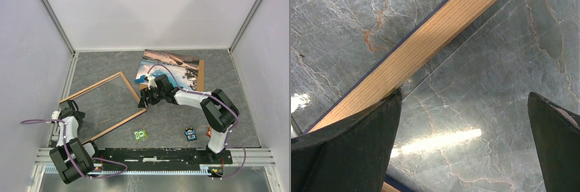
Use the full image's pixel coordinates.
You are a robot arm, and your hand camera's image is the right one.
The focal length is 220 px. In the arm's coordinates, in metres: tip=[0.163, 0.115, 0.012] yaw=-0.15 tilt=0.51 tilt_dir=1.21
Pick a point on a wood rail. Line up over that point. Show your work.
Wood rail: pixel (450, 24)
Where the gripper would land: (462, 94)
Gap right in the image ≈ -0.008 m
Gap up in the image ≈ 0.052 m
Image right, in the arm's axes = (cos(yaw), sin(yaw)) = (cos(-0.15), sin(-0.15)) = (0.989, -0.149)
Image up, in the arm's axes = (-sin(yaw), cos(yaw)) = (0.149, 0.989)
Move = gap right × image right + gap up × image up = -0.008 × (0.989, -0.149) + 0.052 × (0.149, 0.989) = (0.000, 0.053) m
Target = tip + move = (0.163, 0.115) + (0.000, 0.053) = (0.163, 0.168) m
Length of the move = √(0.000² + 0.053²) = 0.053 m
Lined up before moving (within 0.02 m)? 0.053 ≥ 0.02, so no
